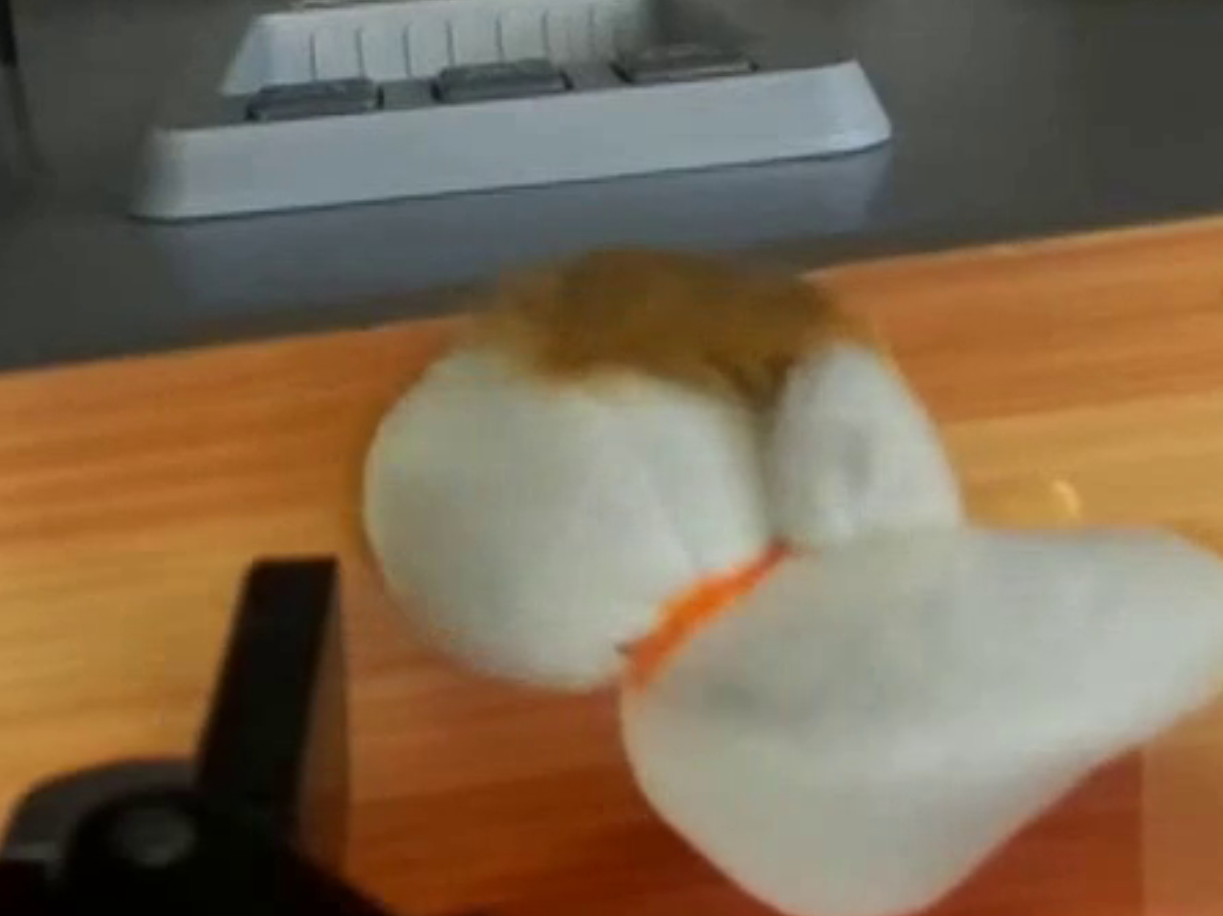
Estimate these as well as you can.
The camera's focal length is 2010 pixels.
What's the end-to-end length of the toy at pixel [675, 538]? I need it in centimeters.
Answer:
6.1 cm.
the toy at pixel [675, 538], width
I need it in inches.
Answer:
1.4 in.
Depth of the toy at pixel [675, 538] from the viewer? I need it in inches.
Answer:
5.9 in.
